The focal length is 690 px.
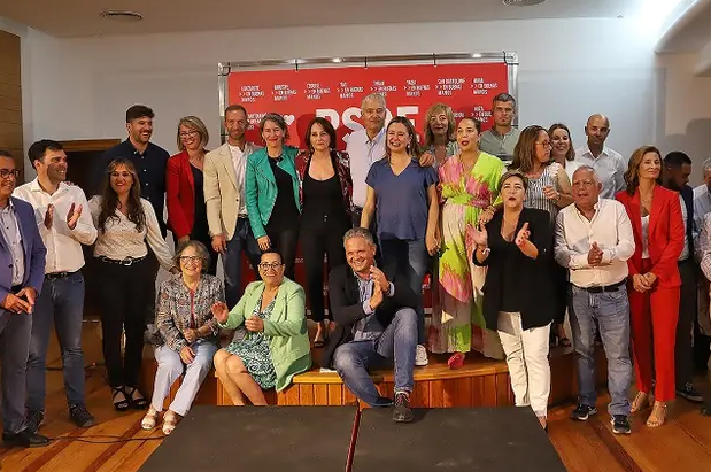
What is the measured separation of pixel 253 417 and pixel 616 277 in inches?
82.8

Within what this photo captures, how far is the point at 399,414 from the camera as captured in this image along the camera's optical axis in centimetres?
278

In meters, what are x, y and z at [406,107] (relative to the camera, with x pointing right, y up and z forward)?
(0.41, 1.03, 5.49)

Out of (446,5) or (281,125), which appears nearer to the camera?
(281,125)

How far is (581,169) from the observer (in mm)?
3681

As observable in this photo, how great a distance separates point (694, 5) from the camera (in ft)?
15.7

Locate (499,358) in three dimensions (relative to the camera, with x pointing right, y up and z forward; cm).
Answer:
(86, -74, 413)

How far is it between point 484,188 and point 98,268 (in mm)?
2355

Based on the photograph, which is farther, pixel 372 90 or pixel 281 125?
pixel 372 90

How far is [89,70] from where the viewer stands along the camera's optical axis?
6708mm

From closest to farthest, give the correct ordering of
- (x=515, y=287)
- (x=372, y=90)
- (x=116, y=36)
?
(x=515, y=287) → (x=372, y=90) → (x=116, y=36)

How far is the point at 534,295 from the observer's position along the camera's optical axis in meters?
3.68

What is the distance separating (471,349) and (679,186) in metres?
1.76

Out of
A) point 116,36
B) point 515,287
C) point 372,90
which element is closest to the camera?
point 515,287

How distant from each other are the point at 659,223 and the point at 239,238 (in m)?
2.57

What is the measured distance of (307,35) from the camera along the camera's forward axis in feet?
21.1

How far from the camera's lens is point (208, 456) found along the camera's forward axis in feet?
7.82

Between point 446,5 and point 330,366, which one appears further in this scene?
point 446,5

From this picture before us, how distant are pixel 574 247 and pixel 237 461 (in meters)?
2.23

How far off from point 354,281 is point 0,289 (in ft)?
5.84

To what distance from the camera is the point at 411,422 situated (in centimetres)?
266

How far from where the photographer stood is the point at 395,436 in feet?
8.22

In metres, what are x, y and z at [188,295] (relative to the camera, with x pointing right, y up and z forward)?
(-0.96, -0.34, 4.03)
